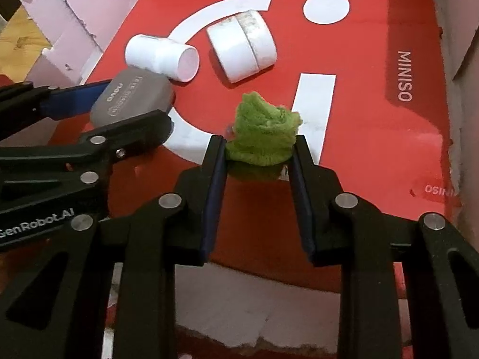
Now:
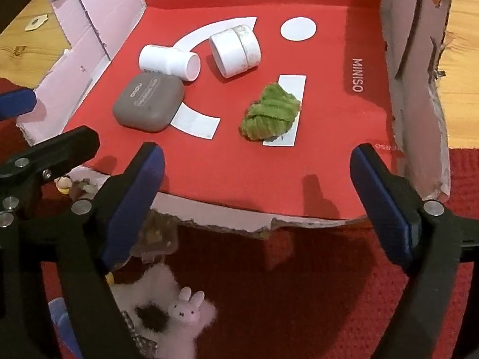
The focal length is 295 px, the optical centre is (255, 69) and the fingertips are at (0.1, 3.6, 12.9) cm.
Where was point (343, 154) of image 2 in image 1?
[381, 196]
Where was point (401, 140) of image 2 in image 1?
[457, 177]
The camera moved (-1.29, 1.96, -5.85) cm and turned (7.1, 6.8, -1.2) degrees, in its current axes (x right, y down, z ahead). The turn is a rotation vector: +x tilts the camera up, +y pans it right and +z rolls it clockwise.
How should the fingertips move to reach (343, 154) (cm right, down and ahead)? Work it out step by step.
Same point in image 1: (381, 196)
Lens distortion: too large to triangulate
Depth ≈ 16.8 cm
Right of the camera ≈ 5.3 cm
Down from the camera ≈ 5.2 cm
From the fingertips = (right, down, depth) - fingertips = (5.3, 5.2, 16.8) - (0.1, 3.6, 12.9) = (5.2, 1.6, 3.9) cm
Is that point where the fingertips would close? no
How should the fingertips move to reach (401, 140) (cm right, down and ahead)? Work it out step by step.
Same point in image 1: (457, 177)
Lens distortion: too large to triangulate
Depth ≈ 17.0 cm
Right of the camera ≈ 9.4 cm
Down from the camera ≈ 4.6 cm
From the fingertips = (right, down, depth) - fingertips = (9.4, 4.6, 17.0) - (0.1, 3.6, 12.9) = (9.3, 1.0, 4.1) cm
Is that point where the fingertips would close? no
